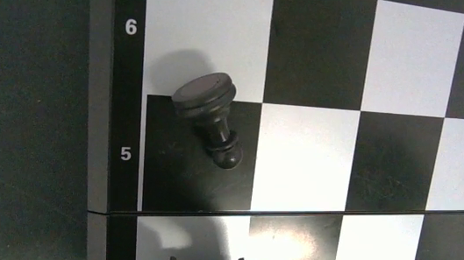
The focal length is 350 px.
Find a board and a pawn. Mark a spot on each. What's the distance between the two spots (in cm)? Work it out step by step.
Board: pixel (351, 51), depth ≈ 9.8 cm
Pawn: pixel (203, 101), depth ≈ 8.1 cm
Offset in the image plane ≈ 4.6 cm
Depth offset = 9.8 - 8.1 = 1.7 cm
Distance = √(offset in the image plane² + depth offset²) = √(4.6² + 1.7²) = 4.9 cm
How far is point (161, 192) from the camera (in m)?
0.094
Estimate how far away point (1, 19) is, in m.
0.091
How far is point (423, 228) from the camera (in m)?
0.117
